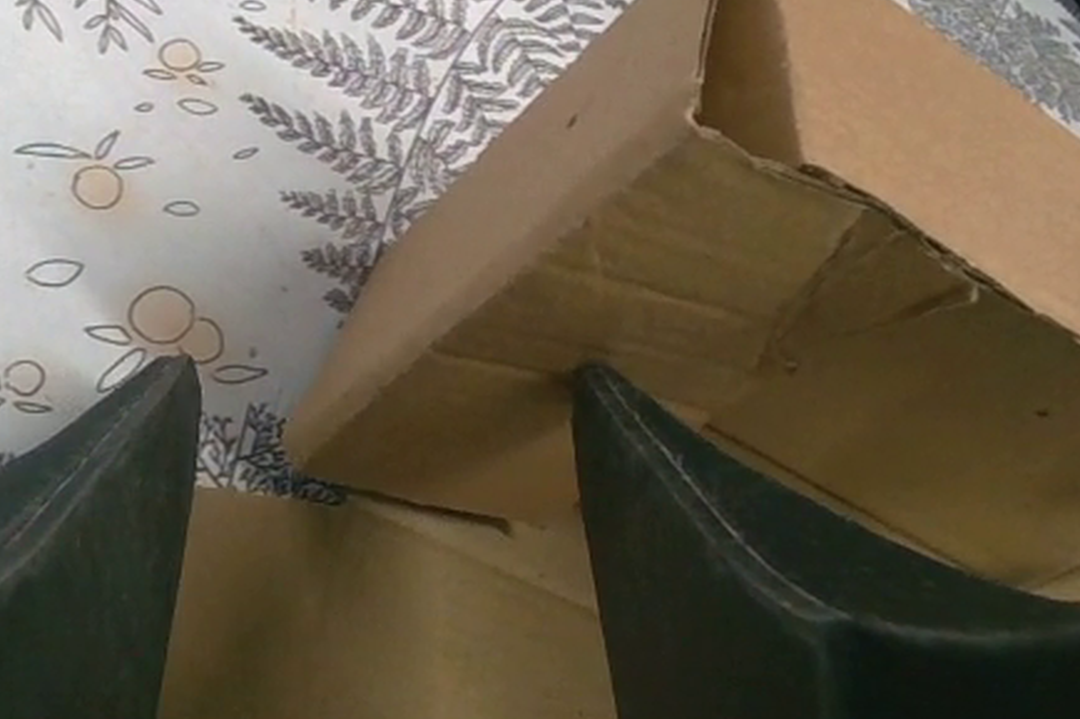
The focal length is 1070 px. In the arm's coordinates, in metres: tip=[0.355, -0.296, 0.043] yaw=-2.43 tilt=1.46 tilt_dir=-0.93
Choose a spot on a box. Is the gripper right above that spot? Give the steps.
Box: at (842, 140)
Spot straight below the gripper: (393, 384)
Error right in the image ≈ 0.024 m
Error up in the image ≈ 0.011 m
Image right, in the arm's axes = (cos(yaw), sin(yaw)) = (cos(-2.43), sin(-2.43)) = (-0.757, -0.653)
Image up, in the arm's axes = (-sin(yaw), cos(yaw)) = (0.653, -0.757)
Move = error right × image right + error up × image up = 0.024 × (-0.757, -0.653) + 0.011 × (0.653, -0.757) = (-0.011, -0.024) m
New position = tip + move = (0.355, -0.296) + (-0.011, -0.024) = (0.344, -0.320) m
Length of the move = √((-0.011)² + (-0.024)²) = 0.026 m
Lined up (within 0.02 m)? 0.026 ≥ 0.02, so no
